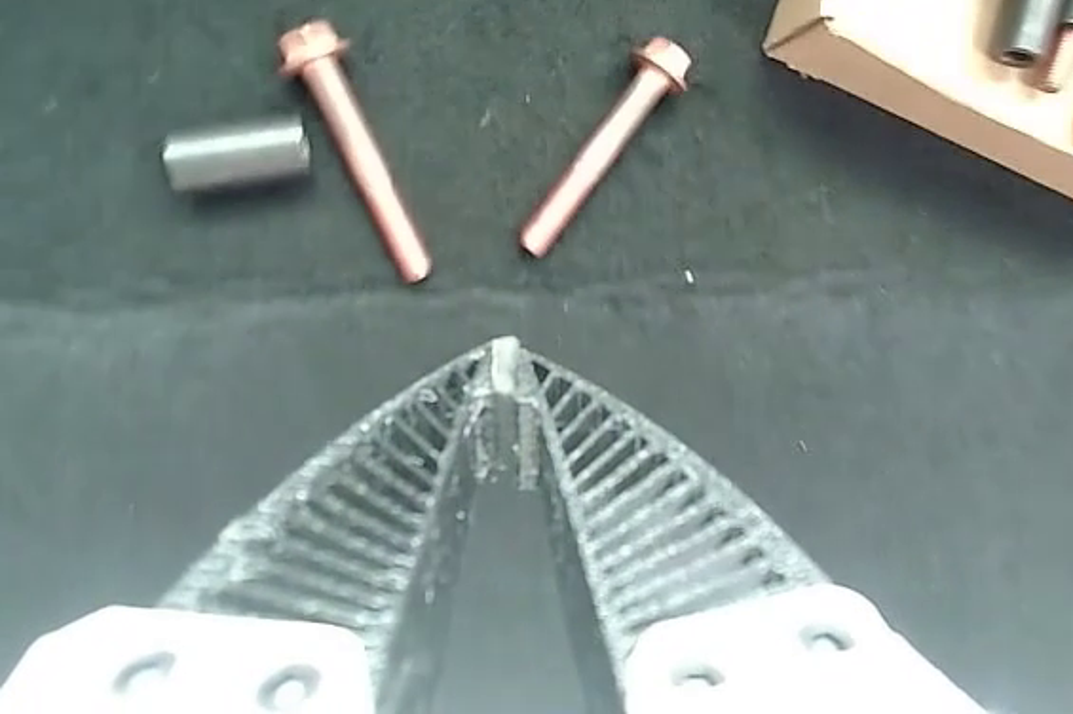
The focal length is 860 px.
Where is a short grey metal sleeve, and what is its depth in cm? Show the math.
Pixel: (238, 156)
Edges: (163, 170), (309, 142)
Size in the image = √((309 − 163)² + (170 − 142)²) = 149 px
Real size ≈ 3.5 cm
Distance from the camera = focal length × real size / size in the image = 860 × 3.5 / 149 = 20.2 cm
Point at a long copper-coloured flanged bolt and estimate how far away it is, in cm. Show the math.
Pixel: (356, 149)
Edges: (298, 28), (430, 259)
Size in the image = √((430 − 298)² + (259 − 28)²) = 266 px
Real size ≈ 6.7 cm
Distance from the camera = focal length × real size / size in the image = 860 × 6.7 / 266 = 21.7 cm
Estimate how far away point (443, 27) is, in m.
0.236
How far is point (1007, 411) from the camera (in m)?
0.274
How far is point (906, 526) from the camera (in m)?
0.265
